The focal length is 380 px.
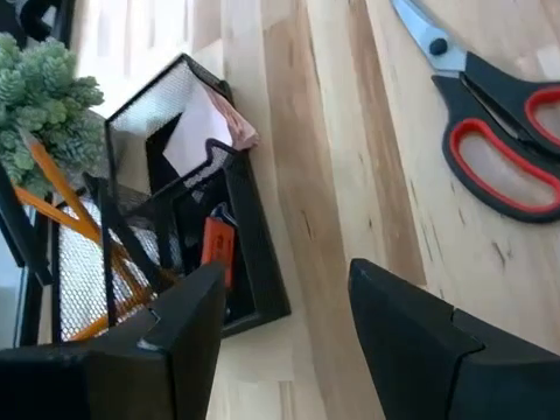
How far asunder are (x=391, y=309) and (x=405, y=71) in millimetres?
210

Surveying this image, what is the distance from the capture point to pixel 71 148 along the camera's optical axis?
1.073 feet

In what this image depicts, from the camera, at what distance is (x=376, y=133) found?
0.25 metres

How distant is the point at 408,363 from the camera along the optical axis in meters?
0.07

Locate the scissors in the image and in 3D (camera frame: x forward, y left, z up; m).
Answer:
[516,128], at (0.204, -0.124, 0.042)

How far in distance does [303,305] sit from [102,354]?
21.7cm

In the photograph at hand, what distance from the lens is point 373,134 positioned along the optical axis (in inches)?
9.87

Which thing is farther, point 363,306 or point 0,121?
point 0,121

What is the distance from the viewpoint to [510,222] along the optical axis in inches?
7.81

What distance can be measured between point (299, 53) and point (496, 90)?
0.492 feet

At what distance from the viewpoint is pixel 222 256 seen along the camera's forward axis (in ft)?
0.85

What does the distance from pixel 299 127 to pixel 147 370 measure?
0.25 metres

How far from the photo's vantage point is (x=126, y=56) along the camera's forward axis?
448mm

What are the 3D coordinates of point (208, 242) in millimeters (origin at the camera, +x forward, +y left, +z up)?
(259, 50, -22)

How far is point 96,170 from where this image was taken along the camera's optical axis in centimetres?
34.2

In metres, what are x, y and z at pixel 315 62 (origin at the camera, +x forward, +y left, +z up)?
(0.291, -0.027, 0.113)

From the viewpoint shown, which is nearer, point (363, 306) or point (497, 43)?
point (363, 306)

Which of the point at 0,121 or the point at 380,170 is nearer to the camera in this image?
the point at 380,170
